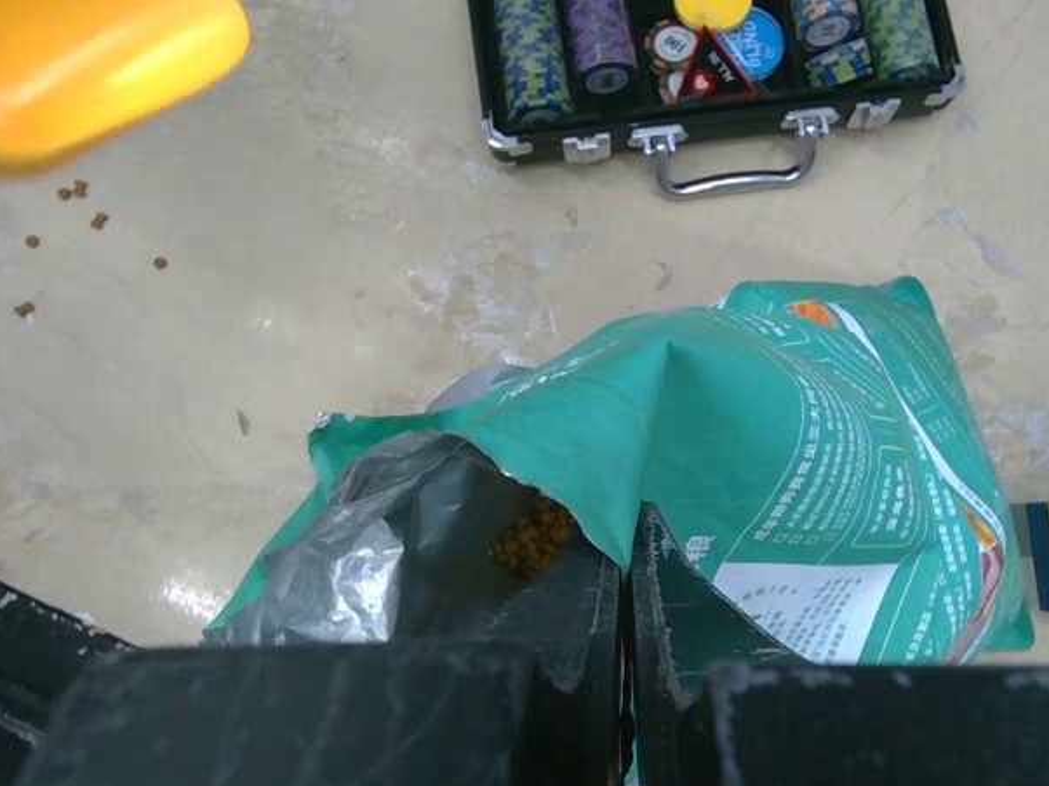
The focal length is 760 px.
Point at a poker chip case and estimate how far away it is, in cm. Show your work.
Position in the image: (571, 80)
Edges: (481, 98), (954, 98)
Size in pixels = 954 - 481 = 473 px
Actual size ≈ 29.5 cm
Depth = focal length * actual size / size in pixels = 760 * 29.5 / 473 = 47.4 cm
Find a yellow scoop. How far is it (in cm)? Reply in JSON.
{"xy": [18, 75], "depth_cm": 22.9}
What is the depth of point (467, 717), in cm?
3.2
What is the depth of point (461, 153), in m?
0.484
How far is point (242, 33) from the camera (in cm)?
26.9
